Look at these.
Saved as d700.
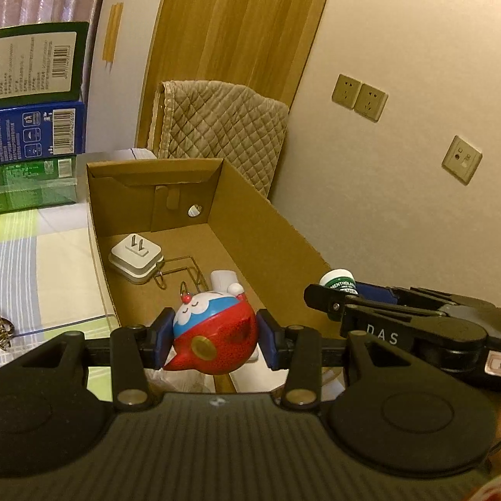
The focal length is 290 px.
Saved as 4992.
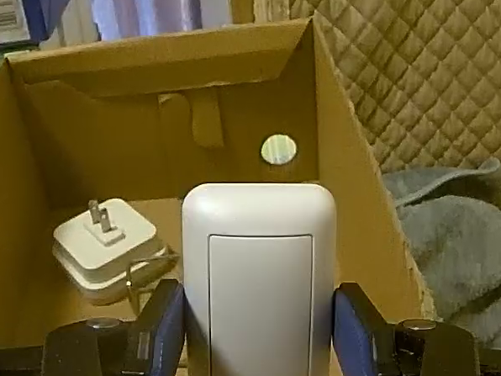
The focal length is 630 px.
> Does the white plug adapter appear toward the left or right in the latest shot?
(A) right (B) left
B
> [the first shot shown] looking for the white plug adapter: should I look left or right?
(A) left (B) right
A
